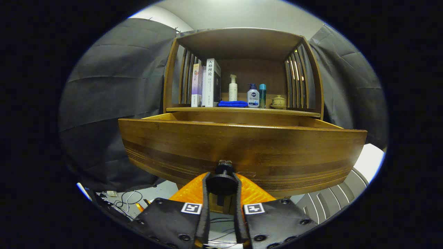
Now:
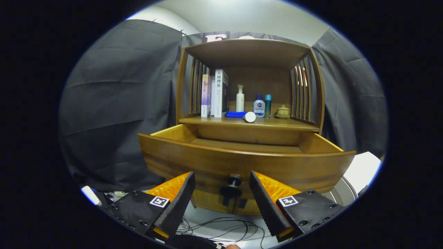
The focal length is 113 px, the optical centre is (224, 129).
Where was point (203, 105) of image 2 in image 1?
[193, 95]
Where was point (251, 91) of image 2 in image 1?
[244, 83]
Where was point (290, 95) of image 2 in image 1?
[285, 86]
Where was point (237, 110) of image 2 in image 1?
[230, 99]
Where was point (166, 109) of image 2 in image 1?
[157, 105]
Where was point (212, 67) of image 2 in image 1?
[204, 59]
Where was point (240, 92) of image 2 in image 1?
[233, 82]
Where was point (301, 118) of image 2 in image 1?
[298, 107]
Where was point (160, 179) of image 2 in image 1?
[152, 178]
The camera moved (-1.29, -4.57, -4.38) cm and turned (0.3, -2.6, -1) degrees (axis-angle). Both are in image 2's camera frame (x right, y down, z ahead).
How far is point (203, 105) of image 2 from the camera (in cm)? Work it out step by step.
Match in image 1: (193, 95)
Lens distortion: too large to triangulate
Depth ≈ 52.3 cm
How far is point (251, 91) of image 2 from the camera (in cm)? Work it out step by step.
Match in image 1: (244, 83)
Lens distortion: too large to triangulate
Depth ≈ 66.3 cm
